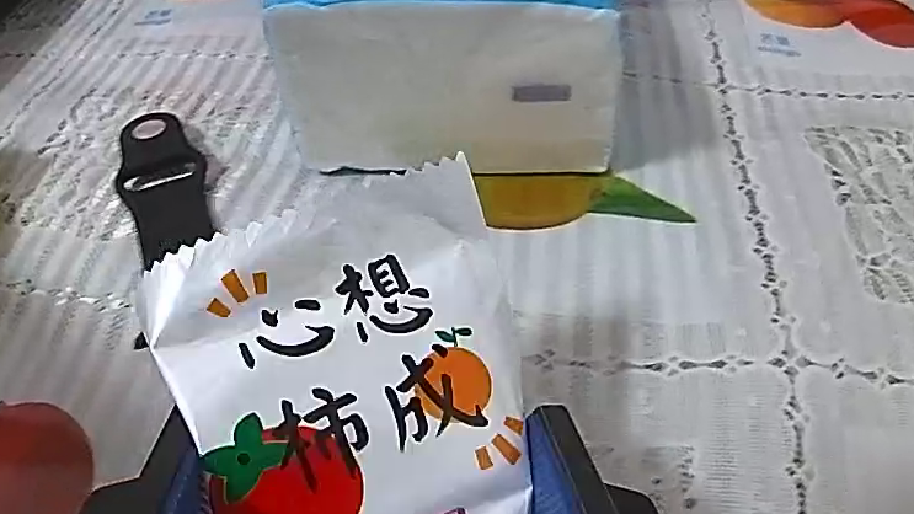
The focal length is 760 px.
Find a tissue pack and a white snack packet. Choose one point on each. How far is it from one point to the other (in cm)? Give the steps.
Tissue pack: pixel (441, 5), depth ≈ 17.3 cm
White snack packet: pixel (338, 355), depth ≈ 11.2 cm
Difference in the image plane ≈ 7.5 cm
Depth difference = 17.3 − 11.2 = 6.1 cm
Straight-line distance = √(difference in the image plane² + depth difference²) = √(7.5² + 6.1²) = 9.7 cm
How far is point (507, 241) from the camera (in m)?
0.188
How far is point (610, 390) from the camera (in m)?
0.153
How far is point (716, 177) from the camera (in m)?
0.199
